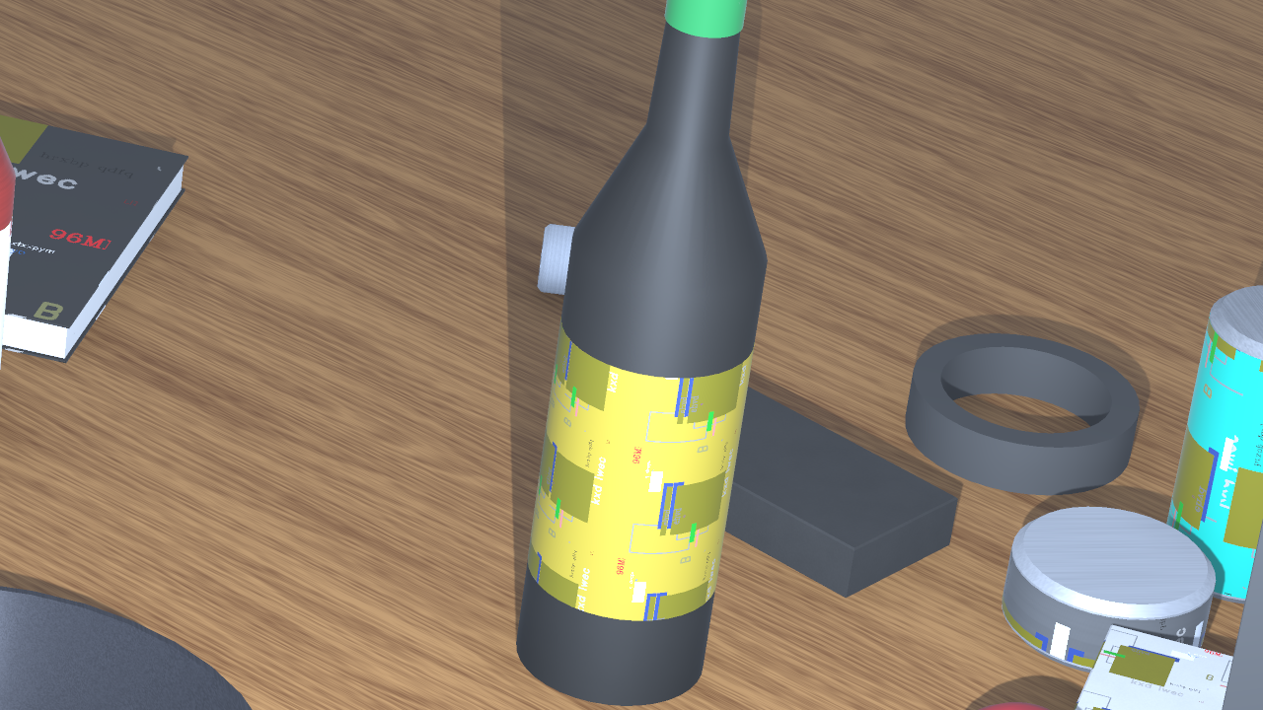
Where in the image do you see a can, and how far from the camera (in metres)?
[1104,583], 2.185 metres

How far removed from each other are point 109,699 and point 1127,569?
0.434m

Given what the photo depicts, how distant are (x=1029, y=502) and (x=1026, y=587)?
0.121 m

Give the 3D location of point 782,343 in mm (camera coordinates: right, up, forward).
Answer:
(68, 5, 2405)

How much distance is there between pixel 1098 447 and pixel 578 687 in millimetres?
308

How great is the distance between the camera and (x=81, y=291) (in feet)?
7.632

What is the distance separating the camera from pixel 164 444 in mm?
2256

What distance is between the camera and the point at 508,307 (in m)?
2.402

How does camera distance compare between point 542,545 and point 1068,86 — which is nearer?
point 542,545

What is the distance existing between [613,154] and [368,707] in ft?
1.697

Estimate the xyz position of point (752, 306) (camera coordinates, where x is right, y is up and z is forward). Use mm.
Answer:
(46, 19, 2058)

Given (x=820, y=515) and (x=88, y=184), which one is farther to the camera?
(x=88, y=184)

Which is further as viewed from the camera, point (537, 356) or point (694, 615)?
point (537, 356)

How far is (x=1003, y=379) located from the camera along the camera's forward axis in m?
2.386

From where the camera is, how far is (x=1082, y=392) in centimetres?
237.5

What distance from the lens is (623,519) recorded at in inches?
81.94

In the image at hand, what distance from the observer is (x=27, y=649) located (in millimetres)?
2053

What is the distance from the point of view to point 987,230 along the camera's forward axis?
2530 mm
